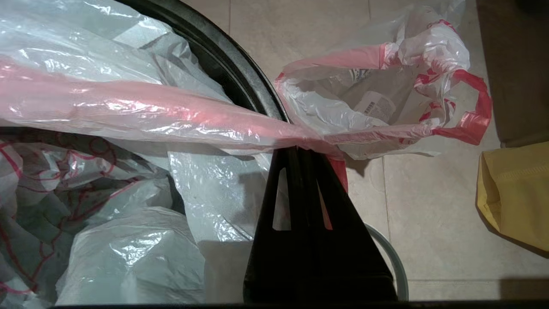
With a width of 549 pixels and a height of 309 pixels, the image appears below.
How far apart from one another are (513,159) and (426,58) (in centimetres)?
32.3

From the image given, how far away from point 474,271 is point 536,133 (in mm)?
286

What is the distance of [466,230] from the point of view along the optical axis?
1.626 feet

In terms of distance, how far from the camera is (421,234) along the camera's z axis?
1.646ft

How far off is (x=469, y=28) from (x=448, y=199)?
1.161 ft

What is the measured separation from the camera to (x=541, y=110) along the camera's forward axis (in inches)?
20.31

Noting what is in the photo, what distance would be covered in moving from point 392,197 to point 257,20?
1.492ft

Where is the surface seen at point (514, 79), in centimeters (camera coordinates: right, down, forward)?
(47.2, -15.8, 53.0)

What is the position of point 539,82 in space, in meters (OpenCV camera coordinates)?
(0.516, -0.150, 0.525)

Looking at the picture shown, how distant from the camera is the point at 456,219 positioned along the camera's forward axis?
50.0 cm

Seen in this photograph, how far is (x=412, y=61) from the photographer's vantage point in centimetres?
25.1

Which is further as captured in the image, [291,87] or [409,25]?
[291,87]

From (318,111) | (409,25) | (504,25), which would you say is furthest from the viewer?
(504,25)

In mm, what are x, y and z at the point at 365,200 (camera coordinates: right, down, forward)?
(173, 78, 520)

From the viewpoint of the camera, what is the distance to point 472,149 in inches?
20.34

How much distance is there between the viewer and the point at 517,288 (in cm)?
47.3

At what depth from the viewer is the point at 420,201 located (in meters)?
0.511

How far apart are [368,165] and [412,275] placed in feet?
0.694

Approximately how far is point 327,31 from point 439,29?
14.70 inches

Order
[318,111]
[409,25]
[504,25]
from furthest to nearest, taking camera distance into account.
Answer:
[504,25], [318,111], [409,25]

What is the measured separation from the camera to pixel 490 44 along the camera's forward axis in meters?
0.544

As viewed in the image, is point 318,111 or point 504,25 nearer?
point 318,111

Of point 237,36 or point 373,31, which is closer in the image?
point 373,31
